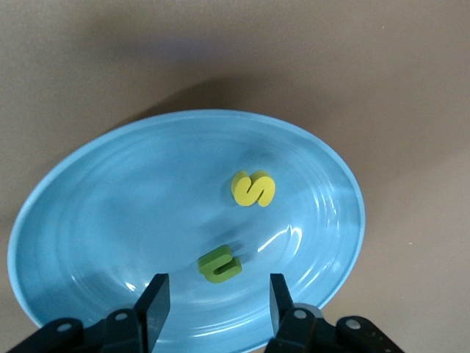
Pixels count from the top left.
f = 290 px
What's the distance to the blue plate located at (139, 202) from the camera position? -> About 0.155 meters.
Operator question: is the yellow arch letter located at (255, 187) to the gripper's left in this view? Return a boolean. -> False
State the lateral offset of the blue plate located at (139, 202) with respect to the gripper tips. -> 0.043 meters left.
Where is the blue plate located at (139, 202) vertically relative to where my hand is pointing, in the wrist camera image? -> 0.050 meters up.
